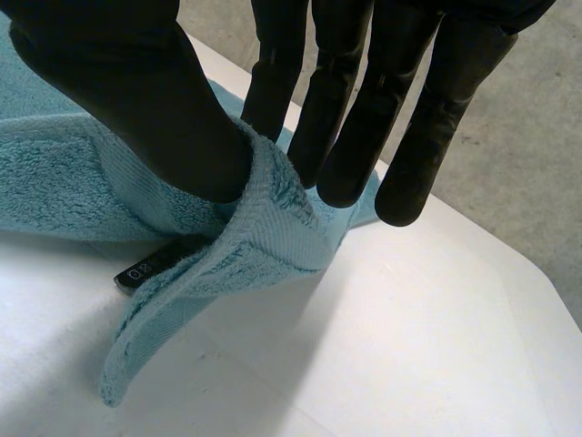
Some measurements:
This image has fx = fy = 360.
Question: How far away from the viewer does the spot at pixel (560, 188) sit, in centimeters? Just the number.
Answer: 56.7

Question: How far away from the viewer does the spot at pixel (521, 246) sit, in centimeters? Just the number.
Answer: 61.9

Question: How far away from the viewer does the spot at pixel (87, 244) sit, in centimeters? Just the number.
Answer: 19.7

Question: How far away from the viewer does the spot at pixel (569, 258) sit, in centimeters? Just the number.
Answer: 59.7

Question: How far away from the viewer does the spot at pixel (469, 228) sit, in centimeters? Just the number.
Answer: 58.1

